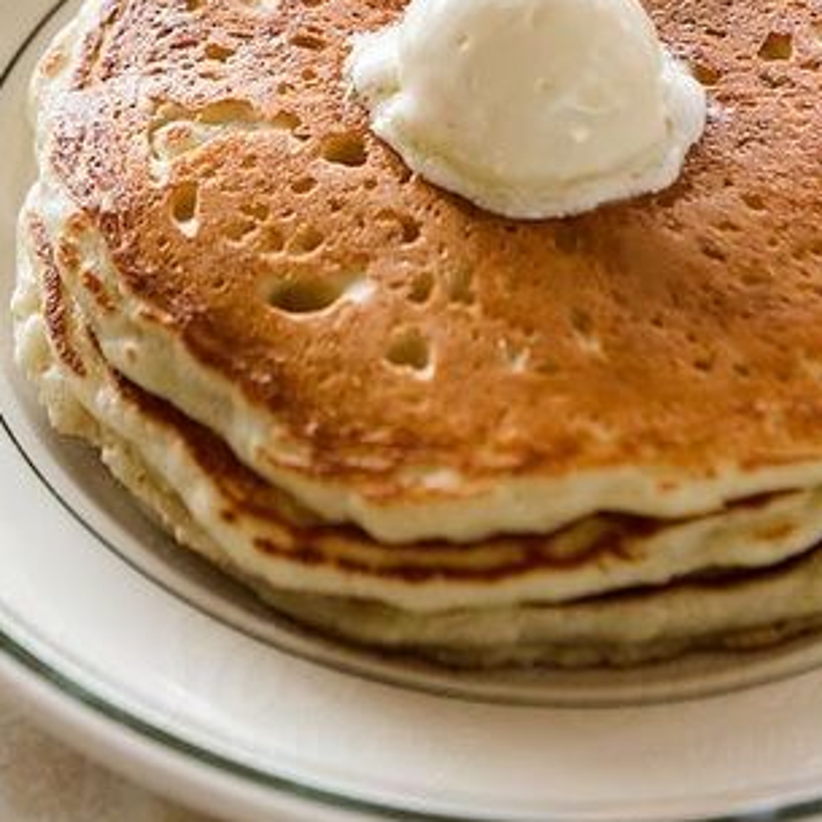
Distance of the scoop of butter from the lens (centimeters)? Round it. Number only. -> 60
